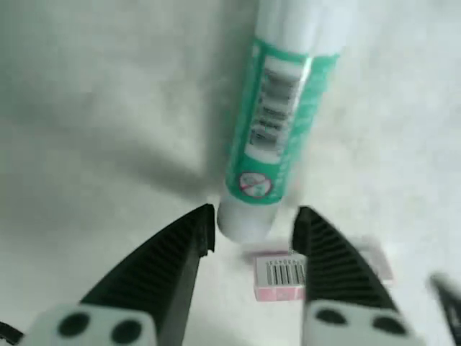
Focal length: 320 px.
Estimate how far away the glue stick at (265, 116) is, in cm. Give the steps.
True size ≈ 2.0 cm
Opposite edges: (240, 111), (310, 125)
Size in the image = √((310 - 240)² + (125 - 111)²) = 71 px
Depth = focal length × true size / size in the image = 320 × 2.0 / 71 = 9.0 cm
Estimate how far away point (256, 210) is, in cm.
10.8
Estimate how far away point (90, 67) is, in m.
0.094
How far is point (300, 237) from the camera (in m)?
0.110
